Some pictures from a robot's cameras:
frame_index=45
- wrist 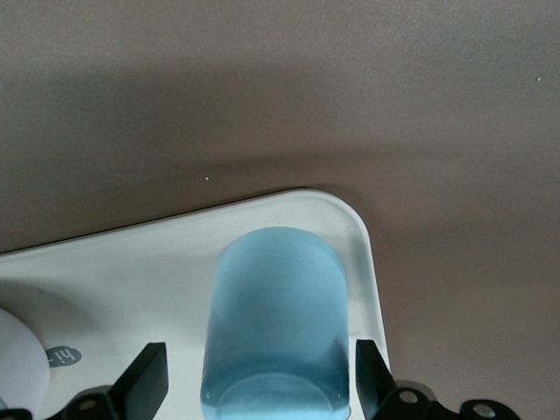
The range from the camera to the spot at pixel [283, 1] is 0.16m.
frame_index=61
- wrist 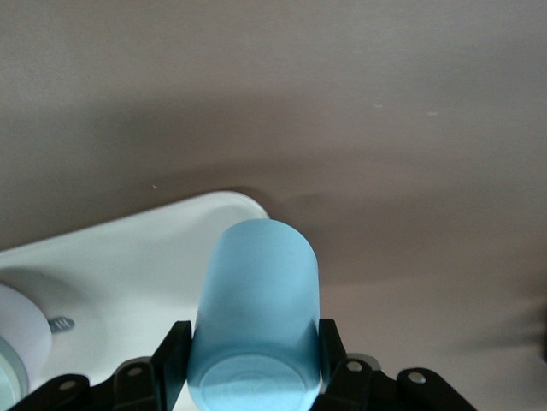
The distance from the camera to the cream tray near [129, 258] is 0.26m.
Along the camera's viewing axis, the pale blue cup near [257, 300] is 0.14m out.
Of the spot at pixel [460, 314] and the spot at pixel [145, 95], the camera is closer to the spot at pixel [145, 95].
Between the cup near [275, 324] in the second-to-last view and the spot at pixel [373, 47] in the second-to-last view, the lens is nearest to the cup near [275, 324] in the second-to-last view.
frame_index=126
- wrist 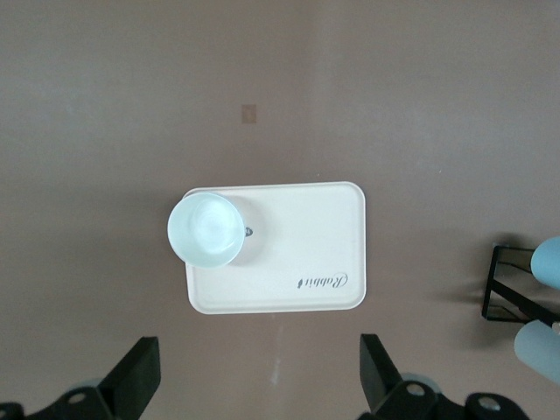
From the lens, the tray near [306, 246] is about 0.58m away.
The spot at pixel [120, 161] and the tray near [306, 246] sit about 0.34m from each other.
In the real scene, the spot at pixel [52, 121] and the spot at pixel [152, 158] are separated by 0.18m, point to point.
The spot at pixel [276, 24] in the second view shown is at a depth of 0.20m.
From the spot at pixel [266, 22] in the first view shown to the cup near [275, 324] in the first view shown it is 0.13m.
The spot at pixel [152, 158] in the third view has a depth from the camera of 0.56m.
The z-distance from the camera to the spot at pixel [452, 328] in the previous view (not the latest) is 0.29m.
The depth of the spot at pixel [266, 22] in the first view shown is 0.16m.
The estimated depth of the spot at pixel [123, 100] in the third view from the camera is 0.55m.
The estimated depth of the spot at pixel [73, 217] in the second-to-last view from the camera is 0.25m.
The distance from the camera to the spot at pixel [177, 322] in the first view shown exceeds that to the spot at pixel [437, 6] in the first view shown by 0.06m.
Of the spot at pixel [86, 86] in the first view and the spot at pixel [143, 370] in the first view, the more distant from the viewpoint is the spot at pixel [86, 86] in the first view.
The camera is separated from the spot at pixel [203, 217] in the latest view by 0.56m.
